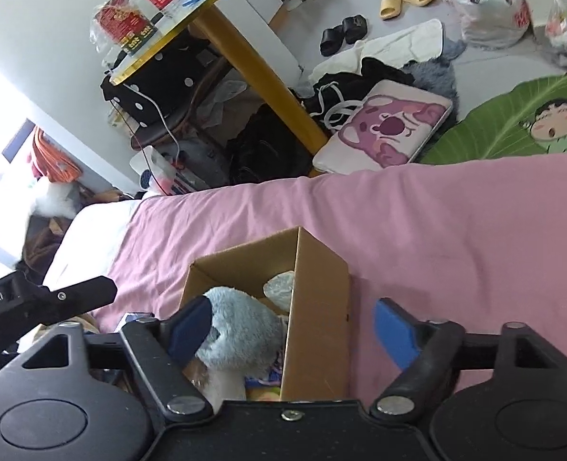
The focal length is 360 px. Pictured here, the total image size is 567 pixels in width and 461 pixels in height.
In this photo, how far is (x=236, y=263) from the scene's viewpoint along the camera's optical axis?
36.7 centimetres

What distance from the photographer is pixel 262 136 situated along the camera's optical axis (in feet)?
4.069

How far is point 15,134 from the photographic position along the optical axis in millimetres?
1942

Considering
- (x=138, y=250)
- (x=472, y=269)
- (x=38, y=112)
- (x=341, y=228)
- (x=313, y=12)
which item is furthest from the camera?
(x=313, y=12)

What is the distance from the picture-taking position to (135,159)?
1.298 metres

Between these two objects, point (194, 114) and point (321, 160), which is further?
point (194, 114)

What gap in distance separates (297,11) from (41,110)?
196.6 centimetres

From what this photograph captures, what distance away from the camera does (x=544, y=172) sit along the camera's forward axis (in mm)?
264

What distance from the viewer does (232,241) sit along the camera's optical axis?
50.5cm

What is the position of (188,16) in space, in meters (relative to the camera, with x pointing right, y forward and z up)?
(-0.171, 0.530, 0.377)

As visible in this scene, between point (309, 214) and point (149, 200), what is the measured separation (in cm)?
48.8

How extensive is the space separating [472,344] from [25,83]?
1613 millimetres

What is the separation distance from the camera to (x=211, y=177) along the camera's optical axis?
4.447 ft

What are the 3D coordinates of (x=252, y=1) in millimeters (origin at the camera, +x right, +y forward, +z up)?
(-232, 2164, 1637)

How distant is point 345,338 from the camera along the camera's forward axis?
0.979 feet

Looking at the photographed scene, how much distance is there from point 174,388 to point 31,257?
2.206 m

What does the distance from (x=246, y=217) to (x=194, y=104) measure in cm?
80.0

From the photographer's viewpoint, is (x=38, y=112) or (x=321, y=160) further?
(x=38, y=112)

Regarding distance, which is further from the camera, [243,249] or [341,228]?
[341,228]

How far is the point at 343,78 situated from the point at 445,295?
1056mm

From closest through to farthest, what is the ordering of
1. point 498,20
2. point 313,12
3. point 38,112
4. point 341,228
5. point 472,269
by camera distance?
1. point 472,269
2. point 341,228
3. point 498,20
4. point 38,112
5. point 313,12

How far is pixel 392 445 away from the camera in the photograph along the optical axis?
1.86 inches

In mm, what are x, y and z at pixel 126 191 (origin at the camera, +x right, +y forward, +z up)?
(-766, 1608, 185)
